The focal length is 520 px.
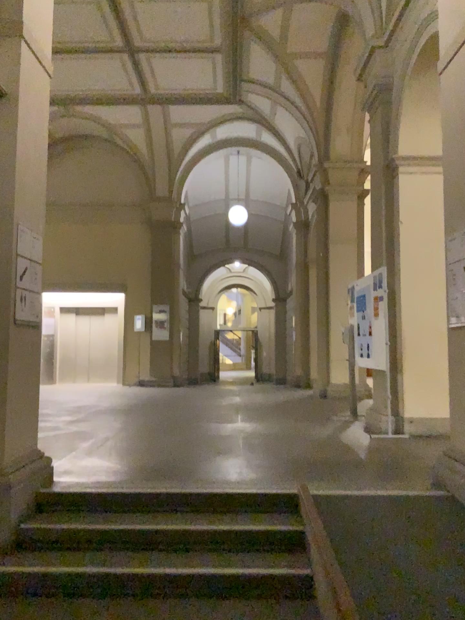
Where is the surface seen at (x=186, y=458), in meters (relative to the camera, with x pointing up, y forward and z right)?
(-1.36, 4.78, -0.42)

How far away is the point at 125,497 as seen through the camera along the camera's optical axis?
12.0ft

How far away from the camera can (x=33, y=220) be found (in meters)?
3.51

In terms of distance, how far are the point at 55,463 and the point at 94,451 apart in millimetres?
433

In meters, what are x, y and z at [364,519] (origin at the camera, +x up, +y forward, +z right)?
(-1.26, 3.15, 0.79)

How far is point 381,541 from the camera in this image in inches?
113

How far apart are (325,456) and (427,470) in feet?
3.74

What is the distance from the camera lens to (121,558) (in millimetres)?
3123

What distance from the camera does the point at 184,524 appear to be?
3.47 meters

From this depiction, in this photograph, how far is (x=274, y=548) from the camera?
3.25 metres

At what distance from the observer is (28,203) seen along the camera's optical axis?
348 centimetres

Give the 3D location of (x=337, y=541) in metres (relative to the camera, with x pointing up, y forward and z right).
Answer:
(-1.26, 2.84, 0.57)

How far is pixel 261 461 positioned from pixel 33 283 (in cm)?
256

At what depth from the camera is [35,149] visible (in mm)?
3590

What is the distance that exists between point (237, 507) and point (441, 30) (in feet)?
12.4

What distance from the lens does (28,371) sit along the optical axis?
3506 mm

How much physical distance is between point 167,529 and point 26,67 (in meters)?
3.28

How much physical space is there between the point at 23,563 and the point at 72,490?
31.3 inches
